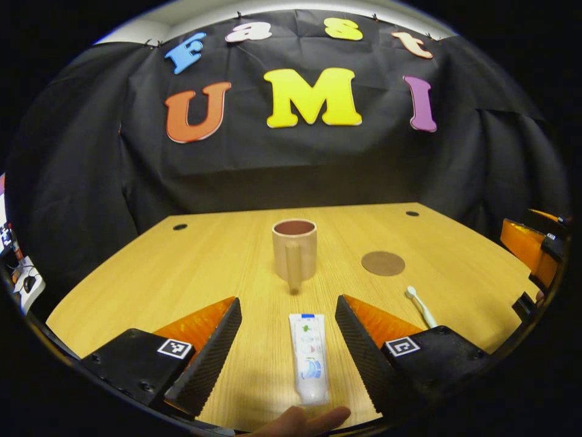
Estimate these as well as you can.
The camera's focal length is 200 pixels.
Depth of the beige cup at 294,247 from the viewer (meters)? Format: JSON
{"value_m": 0.268}
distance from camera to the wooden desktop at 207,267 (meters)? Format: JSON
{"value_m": 0.357}
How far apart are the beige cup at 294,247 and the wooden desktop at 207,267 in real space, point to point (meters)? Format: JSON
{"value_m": 0.208}
